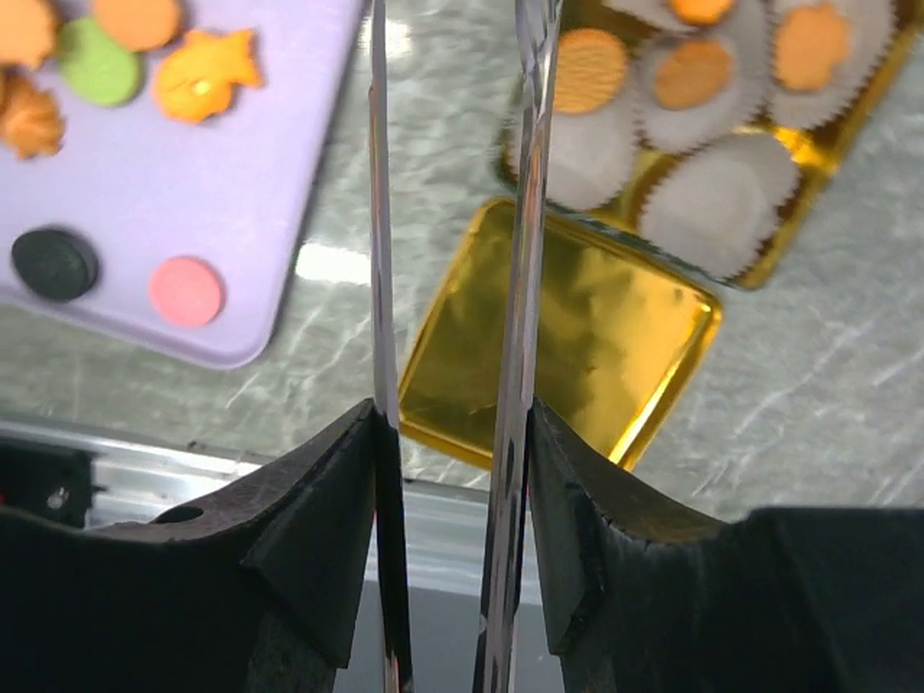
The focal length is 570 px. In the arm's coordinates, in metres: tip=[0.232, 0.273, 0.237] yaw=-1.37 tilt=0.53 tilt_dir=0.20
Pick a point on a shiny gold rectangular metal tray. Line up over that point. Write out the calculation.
Shiny gold rectangular metal tray: pixel (627, 328)
Going straight down, the gripper lands at: (469, 254)
Offset right in the image: about 0.106 m
Offset up in the image: about -0.052 m
Image right, in the arm's axes = (cos(yaw), sin(yaw)) = (cos(-1.37), sin(-1.37)) = (0.199, -0.980)
Image up, in the arm's axes = (-sin(yaw), cos(yaw)) = (0.980, 0.199)
Move = offset right * image right + offset up * image up = 0.106 * (0.199, -0.980) + (-0.052) * (0.980, 0.199) = (-0.030, -0.114) m
Target = tip + move = (0.232, 0.273) + (-0.030, -0.114) = (0.202, 0.159) m
Length of the move = sqrt((-0.030)^2 + (-0.114)^2) = 0.118 m
Already lined up (within 0.02 m)? 0.118 >= 0.02, so no
